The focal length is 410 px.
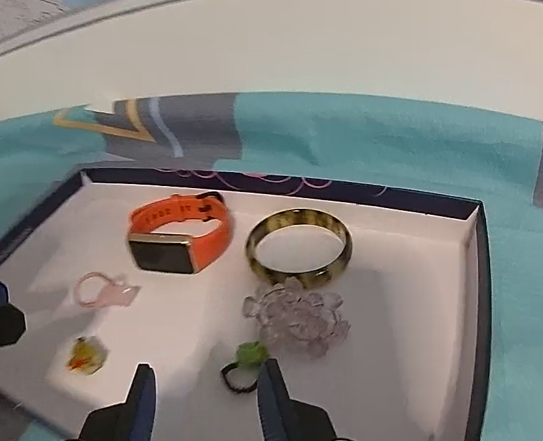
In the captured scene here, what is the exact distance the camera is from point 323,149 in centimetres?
33.6

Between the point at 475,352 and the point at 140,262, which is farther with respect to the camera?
the point at 140,262

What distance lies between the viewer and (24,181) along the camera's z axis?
1.326ft

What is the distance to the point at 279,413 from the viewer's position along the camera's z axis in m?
0.091

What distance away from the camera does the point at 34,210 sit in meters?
0.275

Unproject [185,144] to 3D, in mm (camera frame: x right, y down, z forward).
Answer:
(-81, -75, 387)

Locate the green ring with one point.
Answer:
[244,365]

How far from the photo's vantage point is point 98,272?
0.250m

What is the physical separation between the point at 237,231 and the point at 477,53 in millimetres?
224

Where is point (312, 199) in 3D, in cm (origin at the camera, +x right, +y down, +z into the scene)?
(2.5, -1.3, 25.4)

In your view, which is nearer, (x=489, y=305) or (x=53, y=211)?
(x=489, y=305)

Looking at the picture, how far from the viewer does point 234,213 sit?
27.4cm

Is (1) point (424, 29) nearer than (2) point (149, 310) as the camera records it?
No

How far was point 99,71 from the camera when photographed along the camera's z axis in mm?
397

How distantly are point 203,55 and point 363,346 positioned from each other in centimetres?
28.6

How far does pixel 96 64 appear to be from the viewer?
15.44 inches

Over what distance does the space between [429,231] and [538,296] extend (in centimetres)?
7.7

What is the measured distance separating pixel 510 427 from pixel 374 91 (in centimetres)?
25.8
